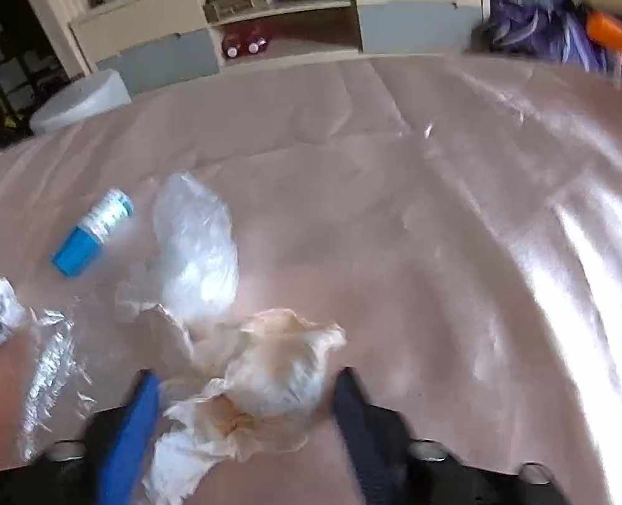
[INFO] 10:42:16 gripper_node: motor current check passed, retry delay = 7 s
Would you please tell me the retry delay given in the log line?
7 s

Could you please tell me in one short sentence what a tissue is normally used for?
It is normally used for wiping or blowing the nose.

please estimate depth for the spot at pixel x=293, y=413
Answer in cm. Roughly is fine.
11 centimeters

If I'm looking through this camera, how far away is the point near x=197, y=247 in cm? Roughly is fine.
13 centimeters

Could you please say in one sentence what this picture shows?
A gripper reaches over a crumpled tissue on a shiny pinkish-brown sheet, with clear plastic wrapping and a small tube nearby and cabinets in the background.

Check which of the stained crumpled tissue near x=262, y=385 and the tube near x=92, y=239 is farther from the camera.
the tube

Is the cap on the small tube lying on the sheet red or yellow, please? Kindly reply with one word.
Blue

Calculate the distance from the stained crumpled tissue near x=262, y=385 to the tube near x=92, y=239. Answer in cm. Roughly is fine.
14 centimeters

